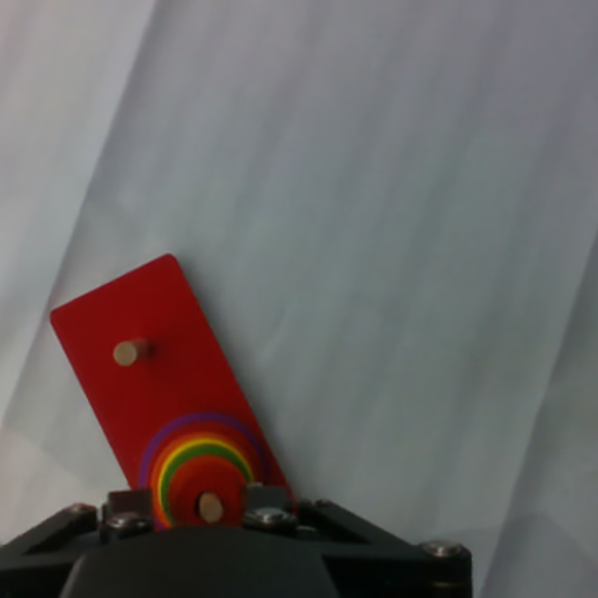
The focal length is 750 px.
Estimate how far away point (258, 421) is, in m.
0.32
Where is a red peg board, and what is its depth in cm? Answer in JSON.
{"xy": [178, 382], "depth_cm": 31.2}
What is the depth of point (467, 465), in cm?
32.6
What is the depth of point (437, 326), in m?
0.33
